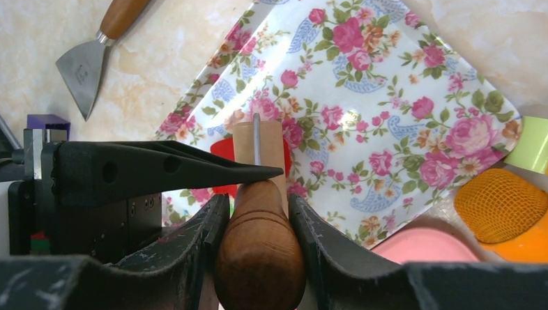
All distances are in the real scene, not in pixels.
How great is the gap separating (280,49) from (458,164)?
167mm

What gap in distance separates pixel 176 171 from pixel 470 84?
200 mm

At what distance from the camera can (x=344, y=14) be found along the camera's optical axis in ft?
0.781

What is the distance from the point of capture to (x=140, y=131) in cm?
34.1

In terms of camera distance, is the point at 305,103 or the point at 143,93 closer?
the point at 305,103

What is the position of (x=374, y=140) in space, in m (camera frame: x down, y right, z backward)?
(-0.012, 0.079, -0.242)

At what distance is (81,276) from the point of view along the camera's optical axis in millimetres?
34

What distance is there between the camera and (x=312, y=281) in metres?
0.084

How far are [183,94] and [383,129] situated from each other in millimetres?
198

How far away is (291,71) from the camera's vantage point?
0.854ft

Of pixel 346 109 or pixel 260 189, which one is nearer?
pixel 260 189

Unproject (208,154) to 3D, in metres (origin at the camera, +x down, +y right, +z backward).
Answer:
(0.000, -0.042, -0.190)

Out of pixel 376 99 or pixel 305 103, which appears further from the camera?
pixel 305 103

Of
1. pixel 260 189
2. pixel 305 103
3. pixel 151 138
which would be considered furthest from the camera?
pixel 151 138

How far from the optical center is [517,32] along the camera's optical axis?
0.656ft

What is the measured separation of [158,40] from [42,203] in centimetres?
26.2

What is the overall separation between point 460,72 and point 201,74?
0.209 meters

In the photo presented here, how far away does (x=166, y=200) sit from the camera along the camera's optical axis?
1.099 ft

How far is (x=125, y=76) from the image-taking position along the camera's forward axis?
0.340 meters

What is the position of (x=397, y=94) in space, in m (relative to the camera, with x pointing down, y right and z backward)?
(-0.046, 0.094, -0.231)

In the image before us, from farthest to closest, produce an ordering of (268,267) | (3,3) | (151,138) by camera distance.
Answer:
(3,3) → (151,138) → (268,267)

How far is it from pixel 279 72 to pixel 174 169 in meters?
0.158

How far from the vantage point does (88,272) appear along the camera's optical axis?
0.036 meters
